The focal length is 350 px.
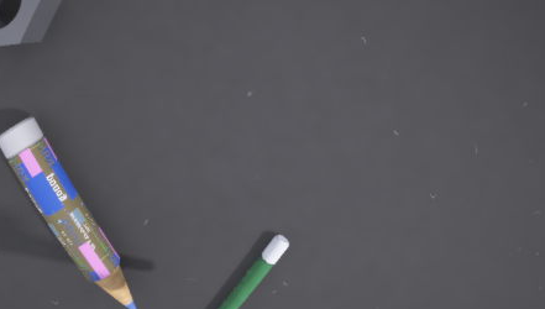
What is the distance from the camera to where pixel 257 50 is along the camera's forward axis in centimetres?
12.0

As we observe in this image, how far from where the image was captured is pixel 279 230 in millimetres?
146

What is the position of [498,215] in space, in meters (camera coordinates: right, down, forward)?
(0.133, 0.031, 0.171)

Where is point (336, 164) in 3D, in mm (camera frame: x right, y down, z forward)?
(26, 4, 141)

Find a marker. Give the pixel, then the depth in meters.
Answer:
(63, 208), 0.109 meters

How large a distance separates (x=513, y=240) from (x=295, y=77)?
0.577 ft

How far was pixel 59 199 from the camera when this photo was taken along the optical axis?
0.355ft

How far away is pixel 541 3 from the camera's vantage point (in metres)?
0.134

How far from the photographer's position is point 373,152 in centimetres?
14.2

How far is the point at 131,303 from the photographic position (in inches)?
5.30

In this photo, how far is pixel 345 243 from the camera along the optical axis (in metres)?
0.155

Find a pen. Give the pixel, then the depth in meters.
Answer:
[240, 293], 0.146 meters

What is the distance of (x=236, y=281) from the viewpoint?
0.152m
